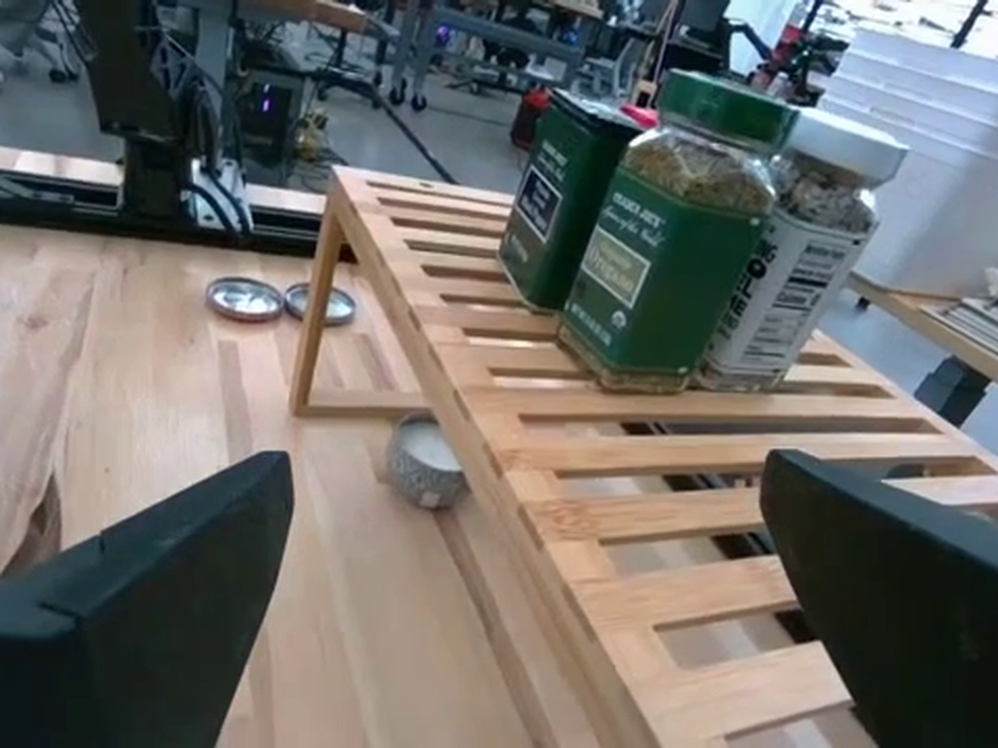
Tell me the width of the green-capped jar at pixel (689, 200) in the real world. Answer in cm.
5.3 centimetres
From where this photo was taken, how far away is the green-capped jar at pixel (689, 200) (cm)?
21.4 centimetres
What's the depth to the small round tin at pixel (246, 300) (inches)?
21.9 inches
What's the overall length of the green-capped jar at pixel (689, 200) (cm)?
10.6 centimetres
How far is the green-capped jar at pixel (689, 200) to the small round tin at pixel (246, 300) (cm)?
42.5 centimetres
